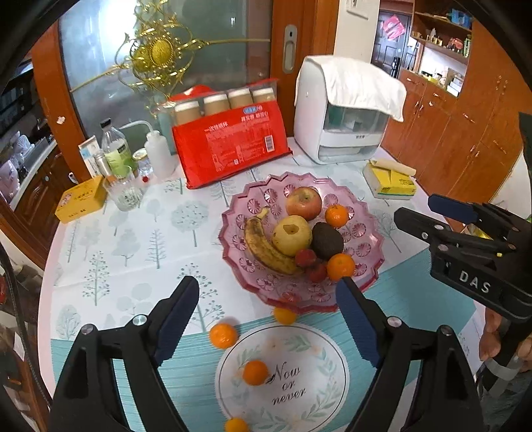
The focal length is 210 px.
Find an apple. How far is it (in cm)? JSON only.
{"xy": [303, 203], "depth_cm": 35.4}
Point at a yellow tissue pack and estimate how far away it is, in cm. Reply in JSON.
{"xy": [388, 181], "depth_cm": 44.2}
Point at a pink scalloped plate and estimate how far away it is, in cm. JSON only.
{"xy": [360, 206], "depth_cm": 36.4}
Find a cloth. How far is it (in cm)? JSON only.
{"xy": [354, 85], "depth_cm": 34.8}
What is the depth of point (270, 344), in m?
0.274
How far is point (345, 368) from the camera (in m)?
0.245
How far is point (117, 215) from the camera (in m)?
0.416
